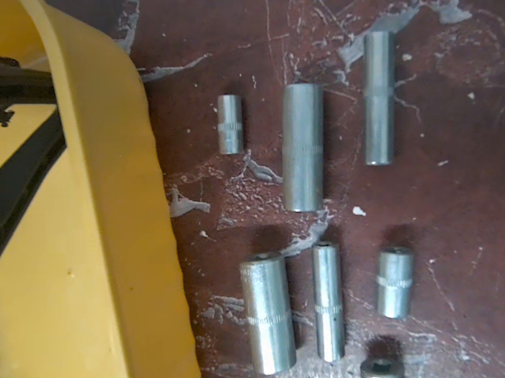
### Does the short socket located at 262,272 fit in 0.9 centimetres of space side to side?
No

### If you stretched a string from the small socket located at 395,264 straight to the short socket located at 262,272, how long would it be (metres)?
approx 0.054 metres

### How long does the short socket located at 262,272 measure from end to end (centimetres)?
Roughly 4.9 centimetres.

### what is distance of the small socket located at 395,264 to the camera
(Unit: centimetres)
It's about 16.4 centimetres away.

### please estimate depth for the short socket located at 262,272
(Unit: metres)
The depth is 0.178 metres.

